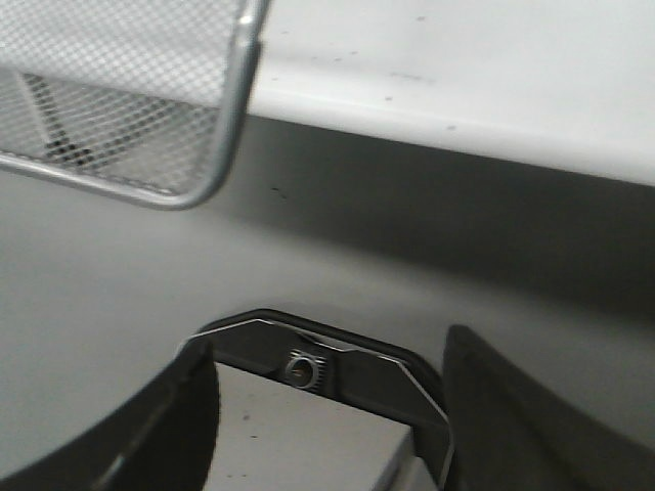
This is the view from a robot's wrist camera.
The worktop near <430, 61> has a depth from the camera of nine inches.
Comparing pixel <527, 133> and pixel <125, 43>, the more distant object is pixel <125, 43>.
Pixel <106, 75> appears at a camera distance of eleven inches.
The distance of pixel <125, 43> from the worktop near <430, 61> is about seven inches.
